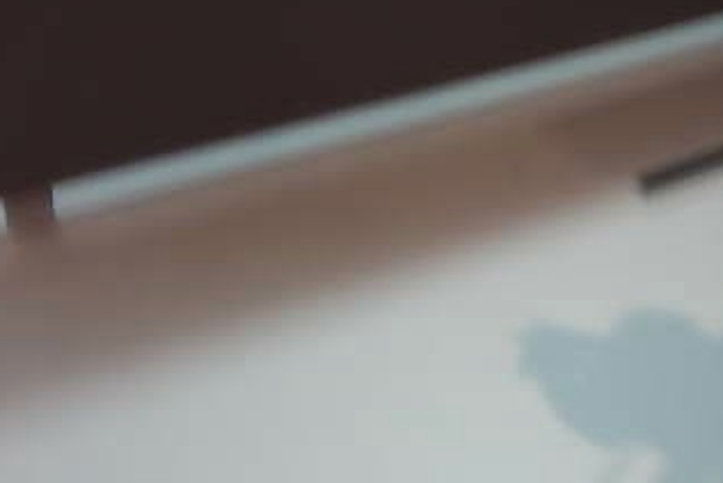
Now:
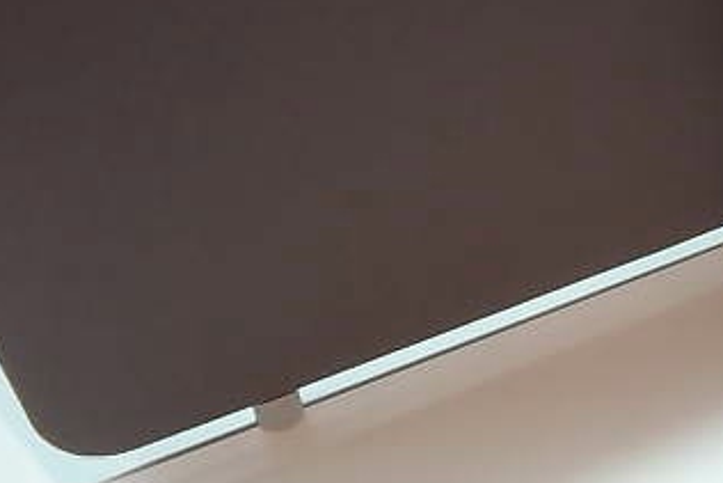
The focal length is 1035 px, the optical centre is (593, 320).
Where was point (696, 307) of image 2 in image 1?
[447, 150]
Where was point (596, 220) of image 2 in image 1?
[355, 57]
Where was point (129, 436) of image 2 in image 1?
out of view
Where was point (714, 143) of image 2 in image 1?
out of view
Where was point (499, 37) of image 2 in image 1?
out of view
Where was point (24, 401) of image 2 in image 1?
out of view
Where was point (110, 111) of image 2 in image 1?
out of view
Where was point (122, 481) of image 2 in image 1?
out of view
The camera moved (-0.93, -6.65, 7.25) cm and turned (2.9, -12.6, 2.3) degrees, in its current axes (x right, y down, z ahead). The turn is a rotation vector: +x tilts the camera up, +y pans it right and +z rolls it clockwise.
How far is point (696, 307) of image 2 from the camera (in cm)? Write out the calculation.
Match in image 1: (447, 150)
Lens distortion: small
Corrected for the turn = (447, 150) rotated by (-2.9, 12.6, -2.3) degrees = (670, 206)
Parallax in y = 206 - 307 = -101 px
Pixels from centre = 206 - 320 = -114 px
Depth = (focal length * move down - pixels from centre * move ahead) / parallax = (1035 * (-6.65) - (-114) * 7.25) / (-101) = (-6882.75 - (-826.5)) / (-101) = -6056.25 / (-101) = 60.0 cm
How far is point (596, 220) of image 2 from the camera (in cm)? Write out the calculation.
Match in image 1: (355, 57)
Lens distortion: small
Corrected for the turn = (355, 57) rotated by (-2.9, 12.6, -2.3) degrees = (579, 123)
Parallax in y = 123 - 220 = -97 px
Pixels from centre = 123 - 320 = -197 px
Depth = (focal length * move down - pixels from centre * move ahead) / parallax = (1035 * (-6.65) - (-197) * 7.25) / (-97) = (-6882.75 - (-1428.25)) / (-97) = -5454.5 / (-97) = 56.2 cm
